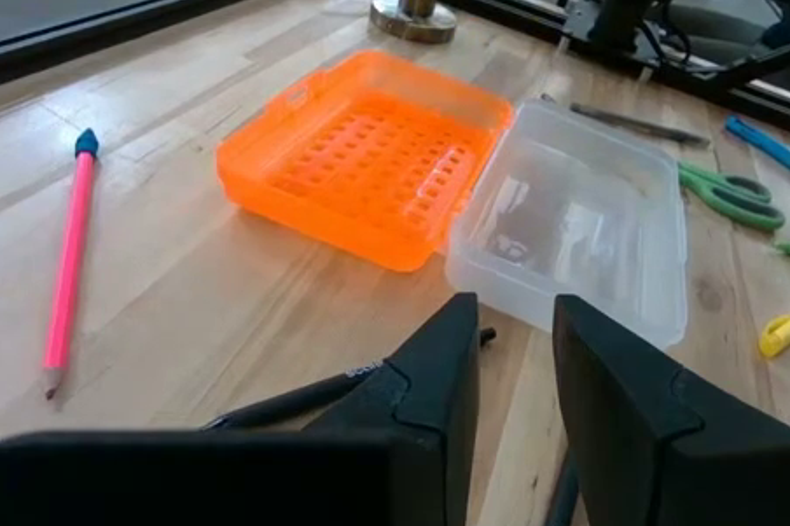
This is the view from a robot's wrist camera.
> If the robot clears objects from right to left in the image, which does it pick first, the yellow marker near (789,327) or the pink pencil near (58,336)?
the yellow marker
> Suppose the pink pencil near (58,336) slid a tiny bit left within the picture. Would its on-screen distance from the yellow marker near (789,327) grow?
yes
